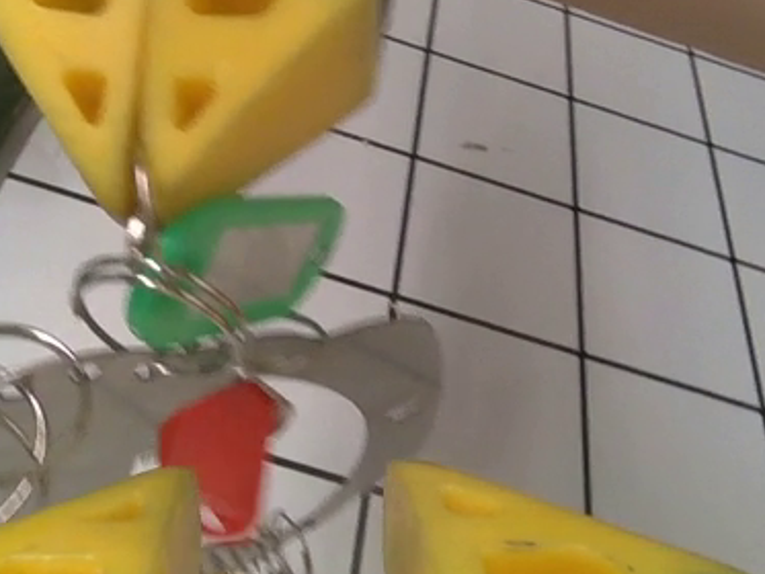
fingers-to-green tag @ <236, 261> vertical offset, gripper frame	0.02 meters up.
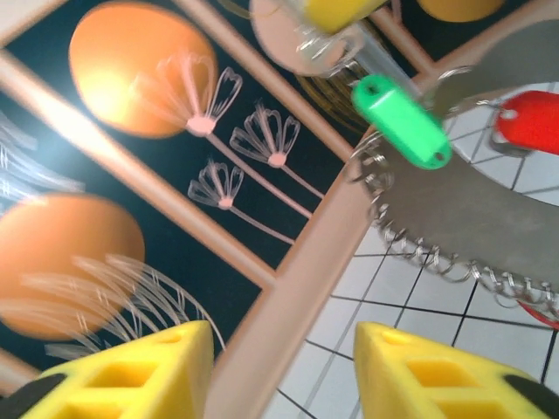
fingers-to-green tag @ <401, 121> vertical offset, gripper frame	0.04 meters up.
